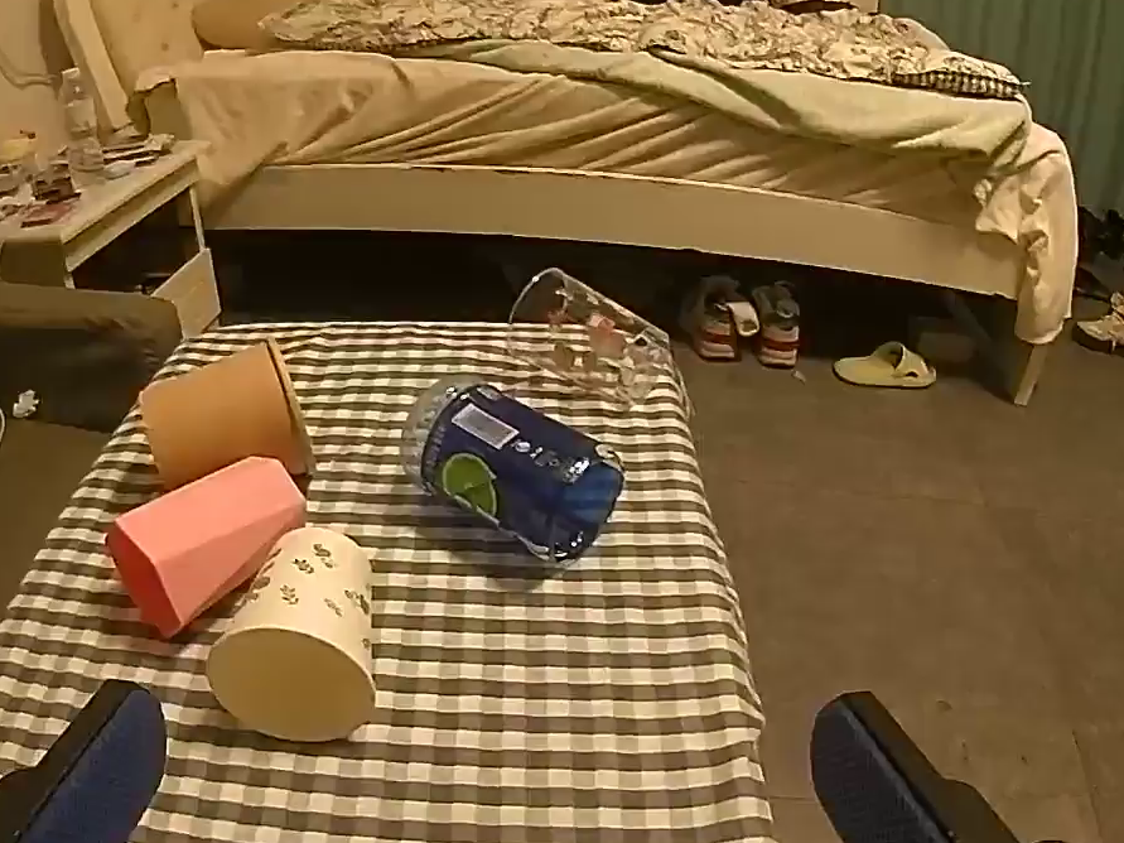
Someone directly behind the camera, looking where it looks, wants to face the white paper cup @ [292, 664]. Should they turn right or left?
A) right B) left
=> B) left
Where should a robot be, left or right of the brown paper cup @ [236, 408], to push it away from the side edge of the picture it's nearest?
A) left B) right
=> A) left
